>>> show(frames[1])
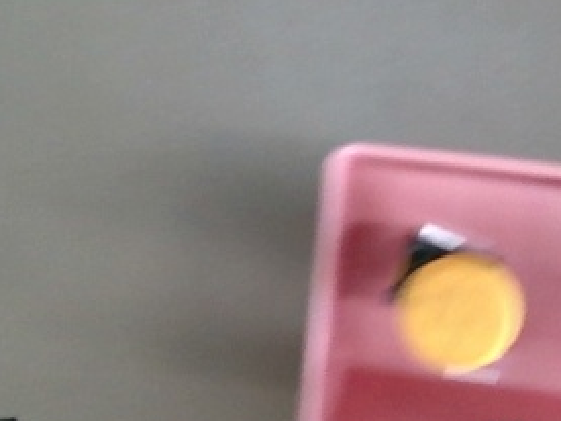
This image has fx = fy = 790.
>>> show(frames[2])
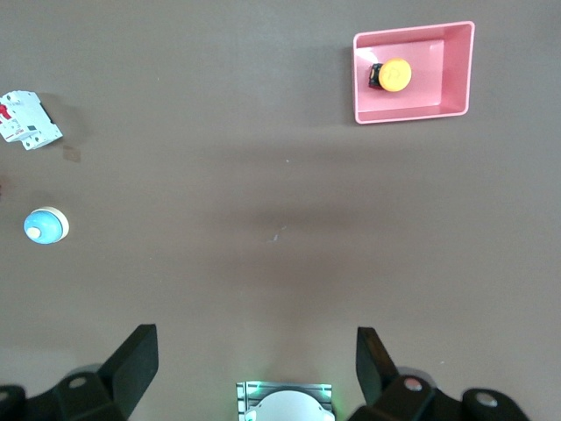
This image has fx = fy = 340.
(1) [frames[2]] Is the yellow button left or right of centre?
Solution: Right
